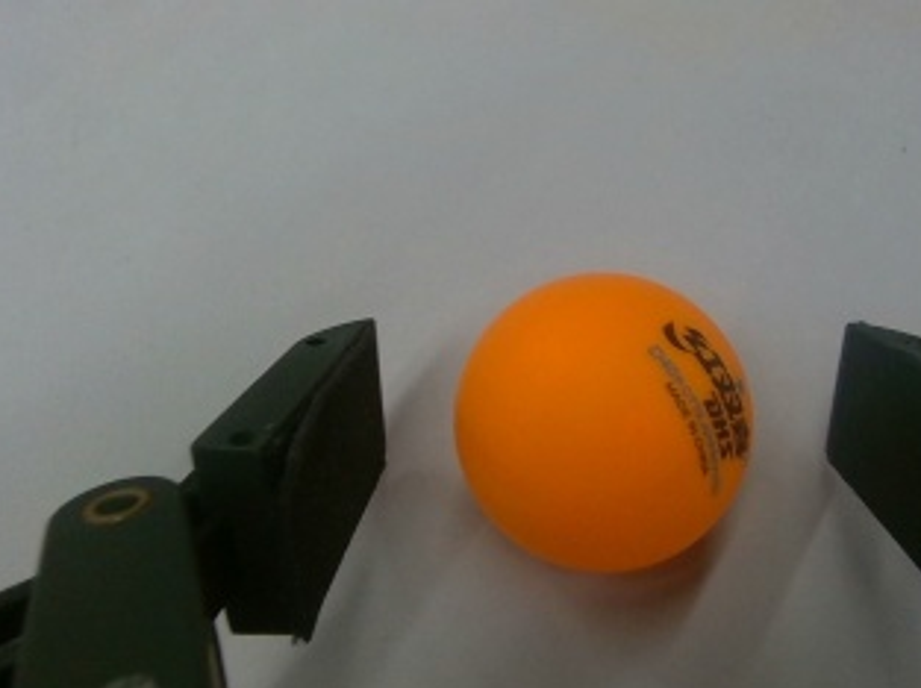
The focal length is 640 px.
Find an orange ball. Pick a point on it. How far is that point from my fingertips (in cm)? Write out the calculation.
Where the fingertips would meet: pixel (599, 389), depth ≈ 11.2 cm
Orange ball: pixel (604, 404), depth ≈ 7.5 cm
Ahead = object depth - fingertip depth = 7.5 - 11.2 = -3.7 cm
Right of the fingertips ≈ -0.3 cm
Down from the fingertips ≈ 0.0 cm
Straight-line distance = sqrt(ahead^2 + right^2 + down^2) = sqrt((-3.7)^2 + (-0.3)^2 + 0.0^2) = 3.7 cm
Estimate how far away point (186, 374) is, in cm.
11.6
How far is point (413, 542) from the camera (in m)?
0.101
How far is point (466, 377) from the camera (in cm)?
8.5
